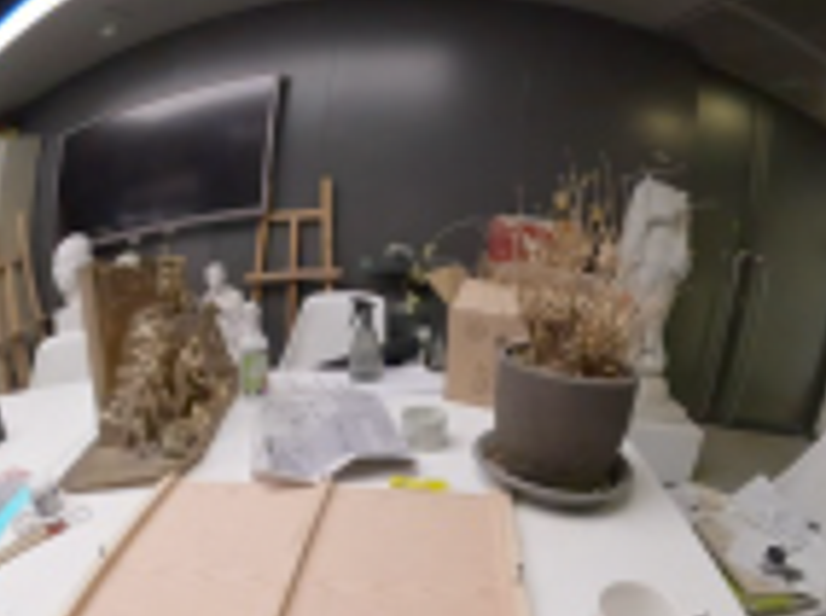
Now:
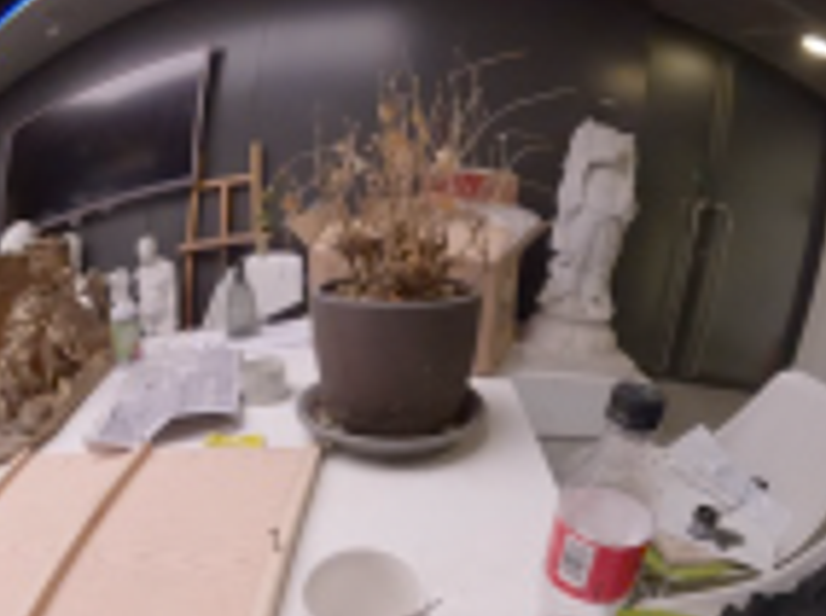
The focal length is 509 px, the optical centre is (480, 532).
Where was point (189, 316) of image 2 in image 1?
hidden
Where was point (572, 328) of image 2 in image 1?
hidden
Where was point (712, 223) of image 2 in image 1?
[751, 273]
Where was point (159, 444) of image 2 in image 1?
[340, 482]
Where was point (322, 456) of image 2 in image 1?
[513, 503]
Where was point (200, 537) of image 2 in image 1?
[432, 571]
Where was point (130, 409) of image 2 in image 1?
[285, 444]
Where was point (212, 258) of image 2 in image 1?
[281, 291]
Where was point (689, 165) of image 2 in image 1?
[730, 217]
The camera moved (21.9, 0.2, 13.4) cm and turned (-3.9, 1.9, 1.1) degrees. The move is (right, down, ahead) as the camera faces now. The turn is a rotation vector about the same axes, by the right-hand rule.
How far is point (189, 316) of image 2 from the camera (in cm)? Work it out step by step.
Same point in image 1: hidden, so can't triangulate
Depth ≈ 226.0 cm
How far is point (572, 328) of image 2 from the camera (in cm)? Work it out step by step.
Same point in image 1: hidden, so can't triangulate
Depth ≈ 223.3 cm
